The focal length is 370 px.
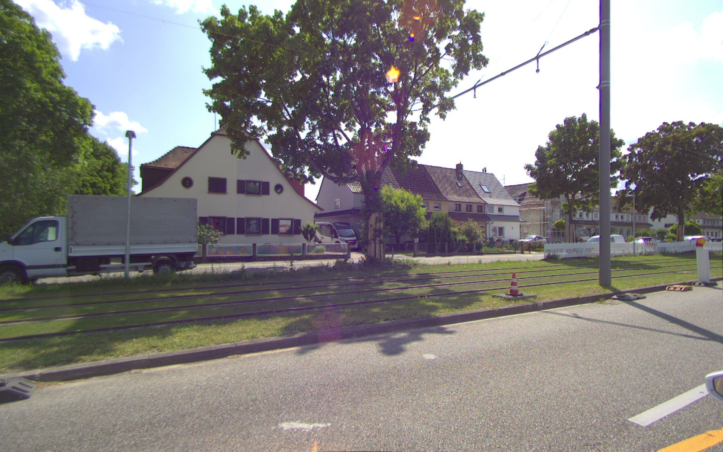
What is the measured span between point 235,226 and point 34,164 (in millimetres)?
12536

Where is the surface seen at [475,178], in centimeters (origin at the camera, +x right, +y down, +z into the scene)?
(1538, -666, 5116)

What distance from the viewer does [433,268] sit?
16132 millimetres

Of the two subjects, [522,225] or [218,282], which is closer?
[218,282]

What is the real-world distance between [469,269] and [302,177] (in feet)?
38.6

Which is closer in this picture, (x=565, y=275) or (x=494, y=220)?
(x=565, y=275)

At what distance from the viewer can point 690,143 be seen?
105ft

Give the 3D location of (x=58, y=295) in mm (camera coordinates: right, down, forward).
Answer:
(-7435, 1569, 9001)

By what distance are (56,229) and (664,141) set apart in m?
44.6

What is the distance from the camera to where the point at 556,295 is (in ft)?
28.2

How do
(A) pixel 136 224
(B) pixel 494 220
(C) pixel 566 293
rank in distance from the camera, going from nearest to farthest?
1. (C) pixel 566 293
2. (A) pixel 136 224
3. (B) pixel 494 220

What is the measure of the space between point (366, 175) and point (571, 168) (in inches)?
686

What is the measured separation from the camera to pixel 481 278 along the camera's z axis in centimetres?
1268

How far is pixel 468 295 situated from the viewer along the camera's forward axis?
8792 mm

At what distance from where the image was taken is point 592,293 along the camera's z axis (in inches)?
369

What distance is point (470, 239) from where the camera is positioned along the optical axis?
32.0 meters

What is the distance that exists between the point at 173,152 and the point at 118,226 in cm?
1832

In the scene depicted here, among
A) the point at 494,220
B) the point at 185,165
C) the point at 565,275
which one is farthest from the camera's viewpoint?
the point at 494,220

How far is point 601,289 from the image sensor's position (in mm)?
9627

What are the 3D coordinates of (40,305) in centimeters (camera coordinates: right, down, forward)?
(-681, 155, 780)

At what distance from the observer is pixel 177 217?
13.3 meters

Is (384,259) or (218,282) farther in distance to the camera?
(384,259)

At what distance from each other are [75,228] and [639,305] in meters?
15.7
